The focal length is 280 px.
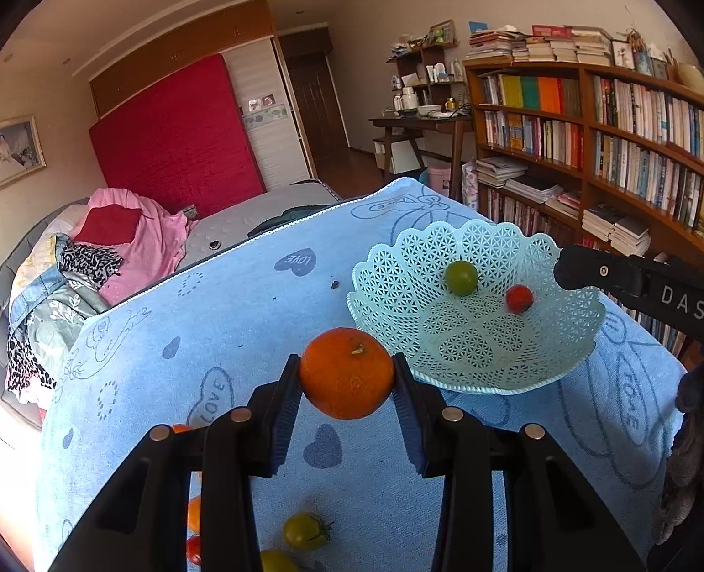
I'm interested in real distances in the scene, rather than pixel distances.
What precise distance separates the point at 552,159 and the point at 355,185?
7.469ft

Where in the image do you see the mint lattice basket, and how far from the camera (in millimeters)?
[477, 349], 215 millimeters

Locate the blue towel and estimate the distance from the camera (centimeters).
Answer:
(240,308), 34.6 centimeters

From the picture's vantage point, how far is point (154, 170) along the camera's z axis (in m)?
2.300

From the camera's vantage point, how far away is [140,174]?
226.3cm

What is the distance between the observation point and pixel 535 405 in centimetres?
16.3

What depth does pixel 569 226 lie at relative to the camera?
3.568 feet

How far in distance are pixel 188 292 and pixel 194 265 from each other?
0.111m

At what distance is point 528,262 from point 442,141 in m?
2.449

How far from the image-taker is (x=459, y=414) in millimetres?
76

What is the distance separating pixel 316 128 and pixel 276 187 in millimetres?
2400

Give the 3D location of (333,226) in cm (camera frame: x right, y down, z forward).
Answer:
(-3.0, -10.1, 46.8)

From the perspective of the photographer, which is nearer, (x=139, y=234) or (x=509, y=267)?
(x=509, y=267)

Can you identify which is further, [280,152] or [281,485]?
[280,152]

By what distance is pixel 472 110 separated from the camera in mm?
1383

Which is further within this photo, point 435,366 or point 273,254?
point 273,254

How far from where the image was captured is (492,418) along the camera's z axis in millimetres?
169

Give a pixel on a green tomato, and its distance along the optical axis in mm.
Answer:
[461, 277], 259 mm

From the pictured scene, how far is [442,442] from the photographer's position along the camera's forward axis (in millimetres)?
70

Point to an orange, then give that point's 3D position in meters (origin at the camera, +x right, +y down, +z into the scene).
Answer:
(347,373), at (-0.001, 0.031, 0.097)

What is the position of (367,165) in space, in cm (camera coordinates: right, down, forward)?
(22.8, -171.1, 372.0)
